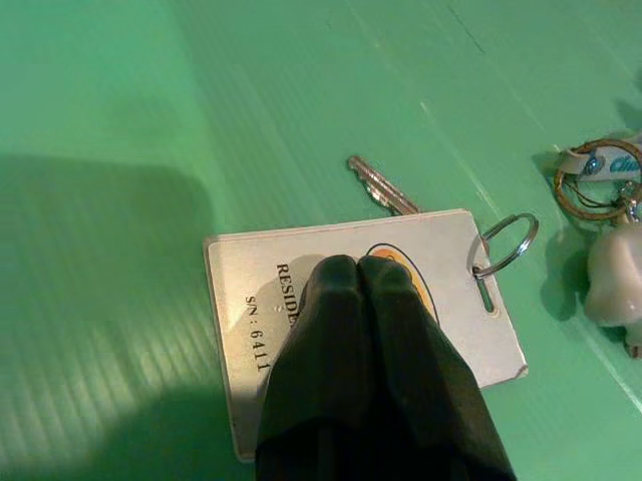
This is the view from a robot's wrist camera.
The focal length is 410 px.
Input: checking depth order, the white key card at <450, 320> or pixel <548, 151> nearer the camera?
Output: the white key card at <450, 320>
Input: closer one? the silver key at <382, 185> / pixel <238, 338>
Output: pixel <238, 338>
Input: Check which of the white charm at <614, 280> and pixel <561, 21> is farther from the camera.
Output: pixel <561, 21>
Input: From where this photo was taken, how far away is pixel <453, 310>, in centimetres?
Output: 13 cm
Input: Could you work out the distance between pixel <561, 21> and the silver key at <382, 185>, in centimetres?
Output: 17 cm
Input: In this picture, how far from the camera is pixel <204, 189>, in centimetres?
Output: 12 cm
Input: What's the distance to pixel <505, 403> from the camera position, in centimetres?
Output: 13 cm
